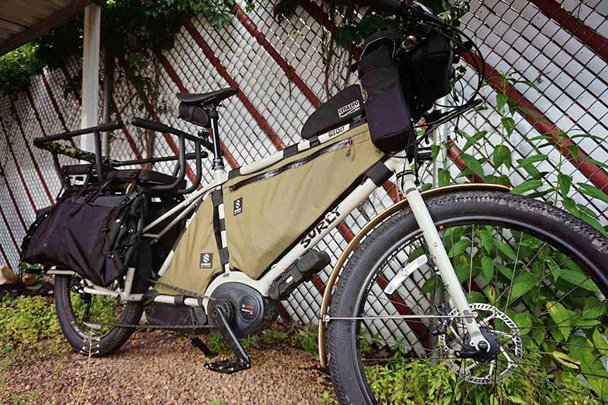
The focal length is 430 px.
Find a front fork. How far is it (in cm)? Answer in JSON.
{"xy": [443, 261], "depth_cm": 102.1}
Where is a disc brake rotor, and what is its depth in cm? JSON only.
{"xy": [489, 360], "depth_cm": 96.7}
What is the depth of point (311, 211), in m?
1.215
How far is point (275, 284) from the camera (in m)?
1.285
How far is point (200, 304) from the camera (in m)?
1.390
